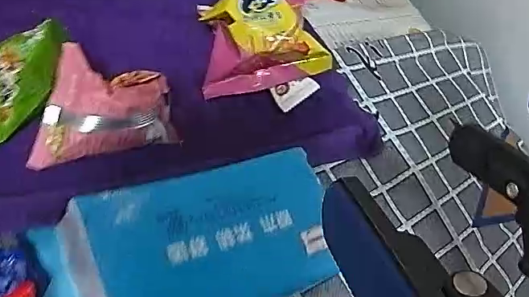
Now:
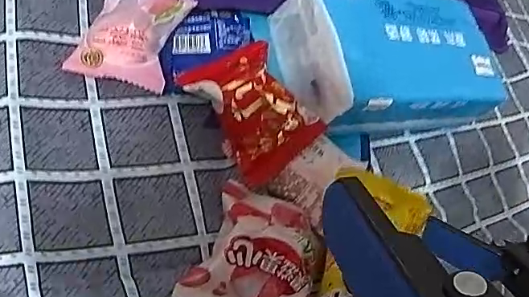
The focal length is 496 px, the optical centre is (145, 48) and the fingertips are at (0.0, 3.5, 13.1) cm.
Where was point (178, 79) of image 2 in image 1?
out of view
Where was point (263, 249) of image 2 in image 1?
out of view
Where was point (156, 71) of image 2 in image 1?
out of view
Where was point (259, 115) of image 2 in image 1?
out of view
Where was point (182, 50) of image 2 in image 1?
out of view
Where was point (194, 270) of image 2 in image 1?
out of view
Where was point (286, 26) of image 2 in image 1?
[66, 246]
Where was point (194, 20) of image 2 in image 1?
out of view
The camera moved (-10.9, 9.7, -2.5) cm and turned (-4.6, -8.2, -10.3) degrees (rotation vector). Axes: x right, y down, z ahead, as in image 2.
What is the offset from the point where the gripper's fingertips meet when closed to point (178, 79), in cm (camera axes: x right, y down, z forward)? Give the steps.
In image 1: out of view, so can't triangulate
Depth ≈ 26.3 cm
Right of the camera = (x - centre x) * depth / focal length = (178 - 145) * 26.3 / 496 = 1.7 cm
Down from the camera = (y - centre y) * depth / focal length = (79 - 48) * 26.3 / 496 = 1.6 cm
Offset = (right, down, depth) - fingertips = (1.7, 1.6, 26.3) - (0.0, 3.5, 13.1) = (1.7, -1.9, 13.2) cm
Would the fingertips close on that exact spot? no
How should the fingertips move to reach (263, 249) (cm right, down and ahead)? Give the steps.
In image 1: out of view, so can't triangulate
Depth ≈ 20.8 cm
Right of the camera ≈ 5.4 cm
Down from the camera ≈ 9.2 cm
Offset = (right, down, depth) - fingertips = (5.4, 9.2, 20.8) - (0.0, 3.5, 13.1) = (5.4, 5.7, 7.7) cm
Would the fingertips close on that exact spot? no
